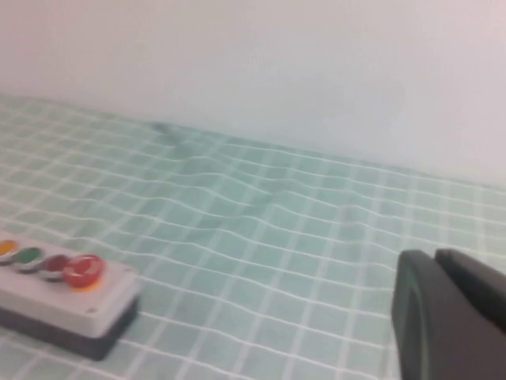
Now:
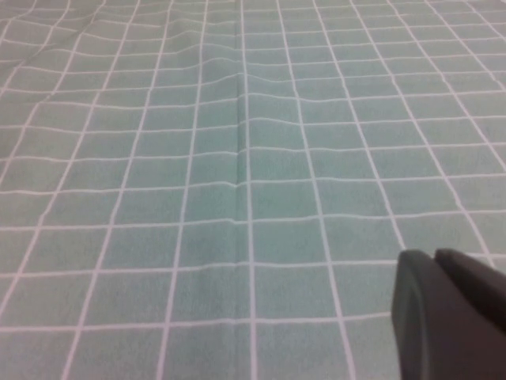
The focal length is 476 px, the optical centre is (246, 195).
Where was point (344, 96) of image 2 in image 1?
hidden
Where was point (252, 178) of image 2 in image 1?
out of view
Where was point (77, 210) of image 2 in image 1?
out of view
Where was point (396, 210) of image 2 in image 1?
out of view
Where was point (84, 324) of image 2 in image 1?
out of view
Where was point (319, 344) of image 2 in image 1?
out of view
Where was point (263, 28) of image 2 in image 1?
[427, 235]
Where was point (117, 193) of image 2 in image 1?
out of view
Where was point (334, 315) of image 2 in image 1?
out of view
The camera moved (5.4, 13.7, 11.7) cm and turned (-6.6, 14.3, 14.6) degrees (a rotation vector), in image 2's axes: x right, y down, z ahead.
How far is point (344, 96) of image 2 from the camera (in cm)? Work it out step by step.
Match in image 1: hidden, so can't triangulate
Depth by eye: about 45.2 cm
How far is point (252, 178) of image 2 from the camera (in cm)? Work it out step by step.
Match in image 1: out of view, so can't triangulate
Depth by eye: about 35.9 cm
